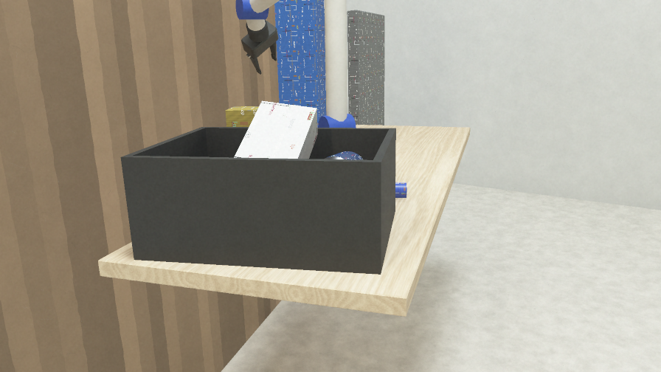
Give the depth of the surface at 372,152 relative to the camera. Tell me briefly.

103 cm.

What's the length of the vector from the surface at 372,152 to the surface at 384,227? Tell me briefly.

The distance is about 24 cm.

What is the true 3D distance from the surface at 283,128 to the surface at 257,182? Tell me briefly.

Close to 16 cm.

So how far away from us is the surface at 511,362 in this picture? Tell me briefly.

194 cm from the camera.

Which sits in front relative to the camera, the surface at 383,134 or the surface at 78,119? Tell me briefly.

The surface at 383,134.

